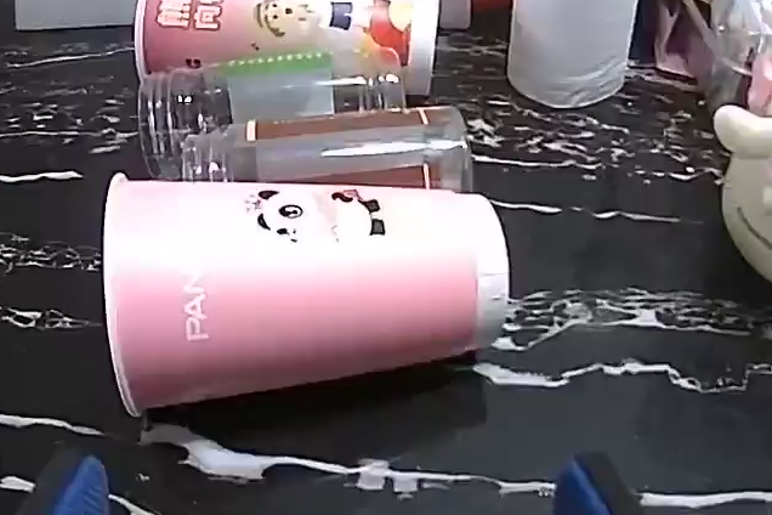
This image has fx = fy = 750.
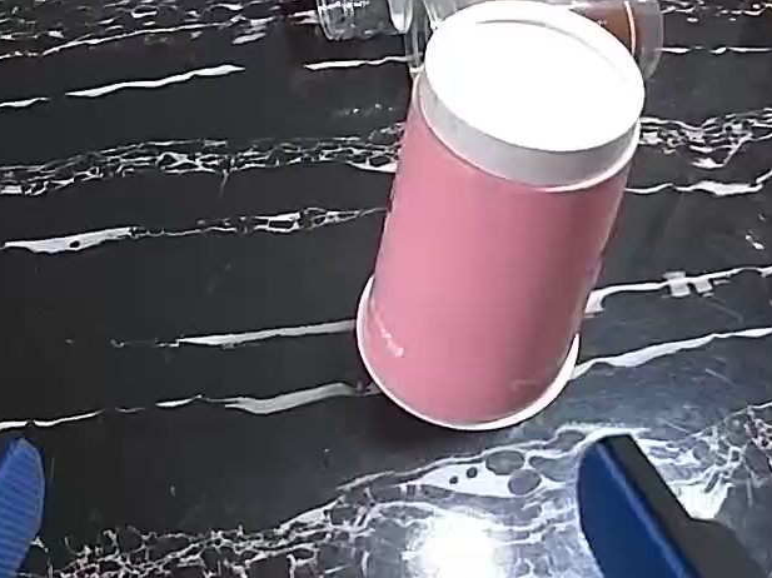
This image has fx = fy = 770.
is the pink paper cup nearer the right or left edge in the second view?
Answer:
right
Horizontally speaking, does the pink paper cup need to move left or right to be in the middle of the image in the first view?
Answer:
right
